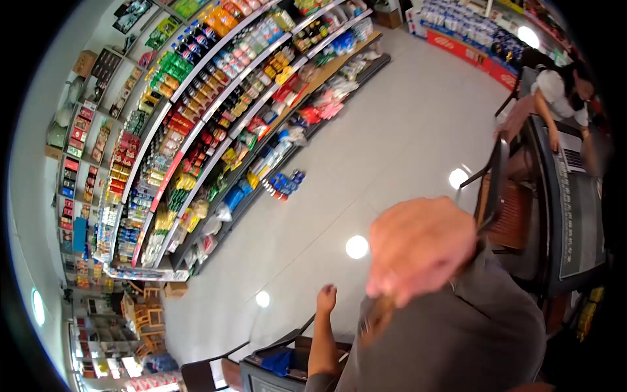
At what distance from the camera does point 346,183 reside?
194.4 centimetres

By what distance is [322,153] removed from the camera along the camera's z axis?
6.148ft

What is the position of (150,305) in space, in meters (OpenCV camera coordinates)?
(-2.609, 1.661, 2.095)

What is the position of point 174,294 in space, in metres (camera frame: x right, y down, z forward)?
(-1.855, 1.239, 2.006)

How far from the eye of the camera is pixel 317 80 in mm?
1508

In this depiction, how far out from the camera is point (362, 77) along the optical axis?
5.483 feet

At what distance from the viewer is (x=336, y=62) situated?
1460 mm

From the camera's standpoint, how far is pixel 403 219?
139 millimetres

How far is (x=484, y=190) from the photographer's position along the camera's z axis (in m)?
0.75

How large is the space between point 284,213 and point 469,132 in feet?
6.53

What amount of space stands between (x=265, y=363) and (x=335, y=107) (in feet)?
6.17

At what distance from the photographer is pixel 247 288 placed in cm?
194.1

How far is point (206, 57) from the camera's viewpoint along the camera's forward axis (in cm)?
83.4

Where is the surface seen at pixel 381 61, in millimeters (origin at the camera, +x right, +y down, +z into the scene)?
(721, -1467, 1621)
